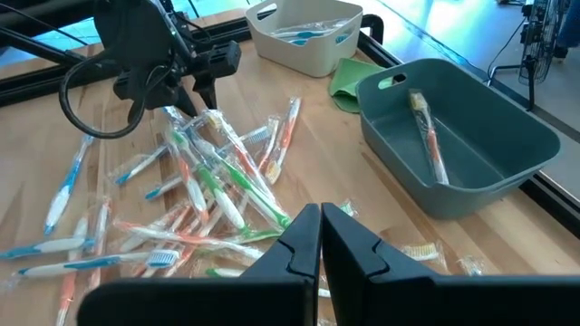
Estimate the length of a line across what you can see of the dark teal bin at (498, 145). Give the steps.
Physical size: about 15.4 cm
Edge pixels: (392, 173), (492, 90)
Apparent size = sqrt((492 - 392)^2 + (173 - 90)^2) = 130 px
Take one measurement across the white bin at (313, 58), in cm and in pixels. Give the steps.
Physical size: about 19.5 cm
Edge pixels: (253, 38), (357, 38)
Apparent size = 357 - 253 = 104 px
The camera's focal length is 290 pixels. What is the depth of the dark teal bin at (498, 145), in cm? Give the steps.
Distance = focal length * physical size / apparent size = 290 * 15.4 / 130 = 34.4 cm
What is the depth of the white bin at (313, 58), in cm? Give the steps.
Distance = focal length * physical size / apparent size = 290 * 19.5 / 104 = 54.4 cm
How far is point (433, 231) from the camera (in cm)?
32.1
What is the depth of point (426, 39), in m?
2.179
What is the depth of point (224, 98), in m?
0.512
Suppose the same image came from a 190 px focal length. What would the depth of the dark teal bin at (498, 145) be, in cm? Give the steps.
Distance = focal length * physical size / apparent size = 190 * 15.4 / 130 = 22.5 cm
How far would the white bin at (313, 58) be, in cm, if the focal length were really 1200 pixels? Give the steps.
Distance = focal length * physical size / apparent size = 1200 * 19.5 / 104 = 225.0 cm
